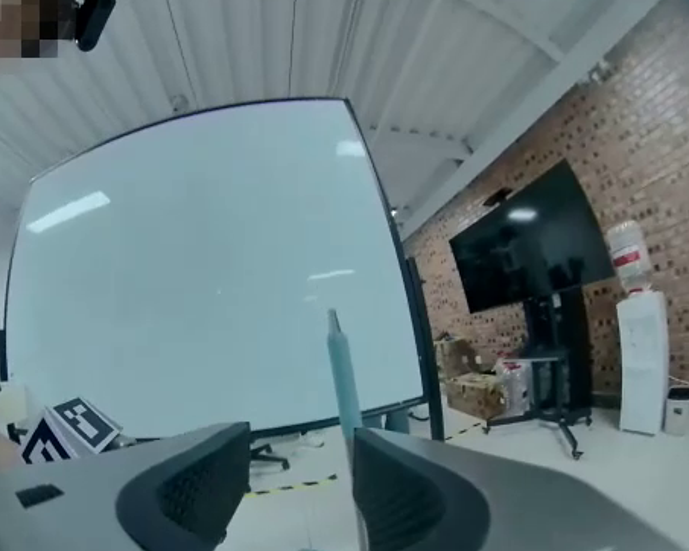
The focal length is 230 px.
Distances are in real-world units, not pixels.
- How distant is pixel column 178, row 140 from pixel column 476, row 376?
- 281.9cm
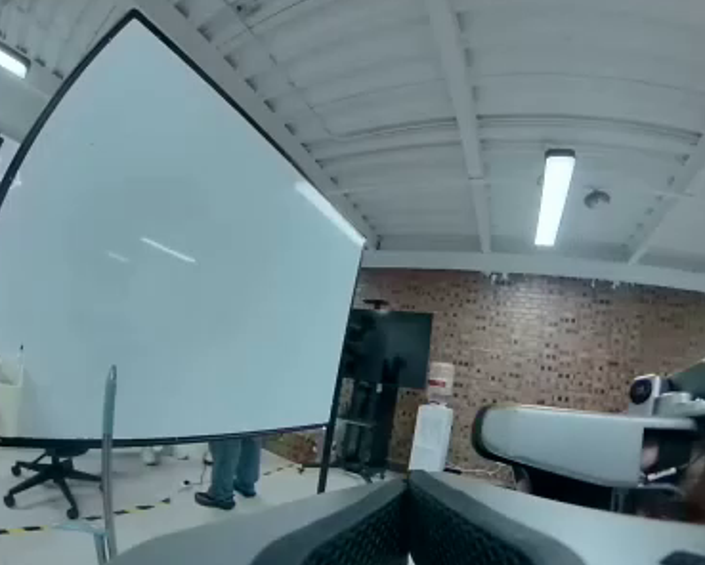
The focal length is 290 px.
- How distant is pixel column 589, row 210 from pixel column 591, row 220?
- 15.4cm
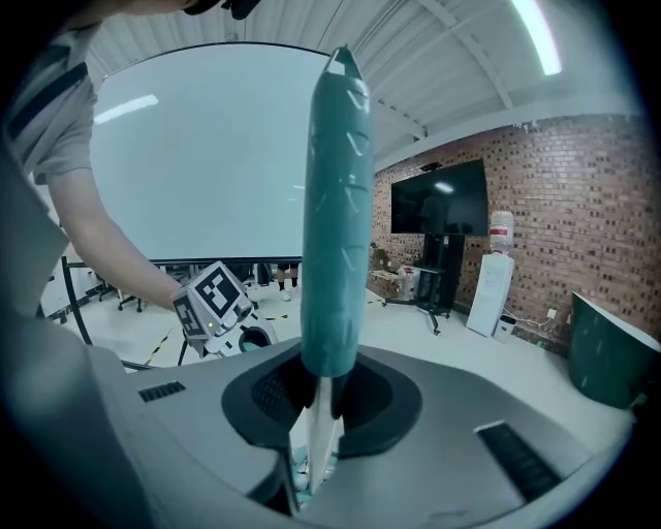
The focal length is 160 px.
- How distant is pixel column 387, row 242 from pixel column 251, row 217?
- 287.3cm
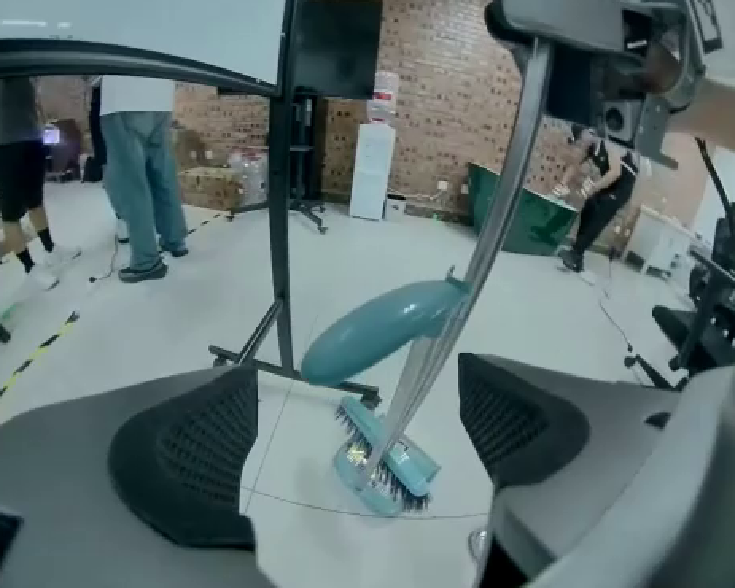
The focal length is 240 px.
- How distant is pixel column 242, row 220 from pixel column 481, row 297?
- 176.5cm
